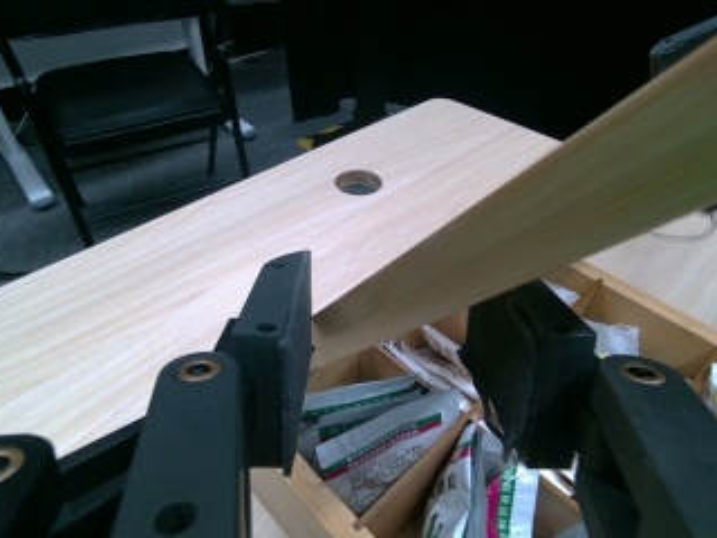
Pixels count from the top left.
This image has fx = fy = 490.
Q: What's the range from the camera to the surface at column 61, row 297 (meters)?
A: approx. 0.377 meters
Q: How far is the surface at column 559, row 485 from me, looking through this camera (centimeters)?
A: approx. 20.6 centimeters
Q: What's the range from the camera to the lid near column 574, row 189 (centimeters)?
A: approx. 5.3 centimeters
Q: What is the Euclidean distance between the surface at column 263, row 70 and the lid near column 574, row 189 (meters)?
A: approx. 2.550 meters
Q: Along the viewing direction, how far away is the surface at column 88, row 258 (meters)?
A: approx. 0.412 meters
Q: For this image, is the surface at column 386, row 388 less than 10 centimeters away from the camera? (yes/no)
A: no
